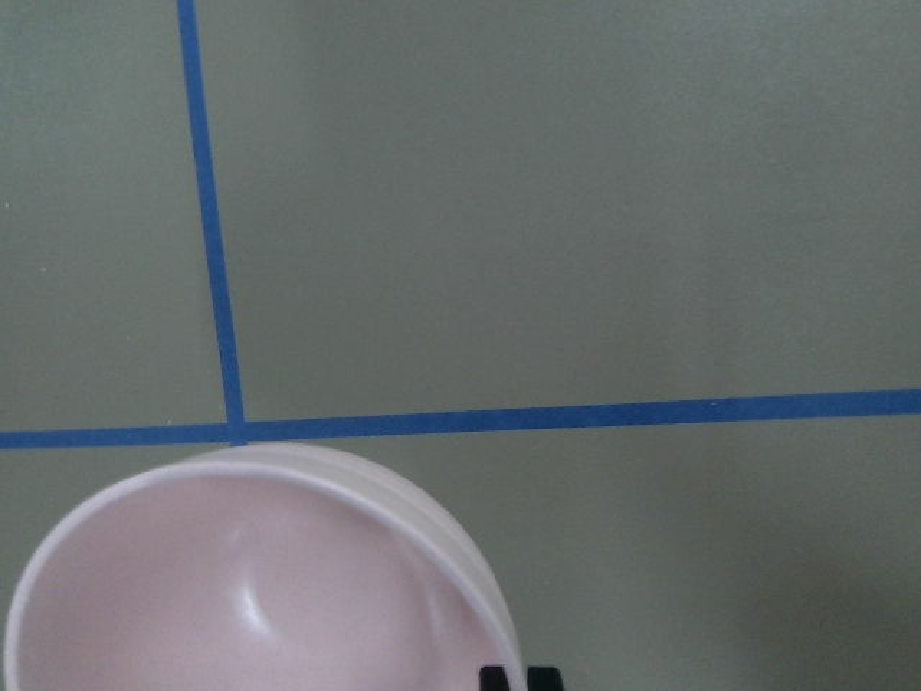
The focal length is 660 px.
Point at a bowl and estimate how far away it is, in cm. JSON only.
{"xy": [264, 567], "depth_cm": 19.9}
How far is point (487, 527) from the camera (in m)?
0.31
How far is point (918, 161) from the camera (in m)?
0.26
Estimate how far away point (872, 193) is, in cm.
26.2
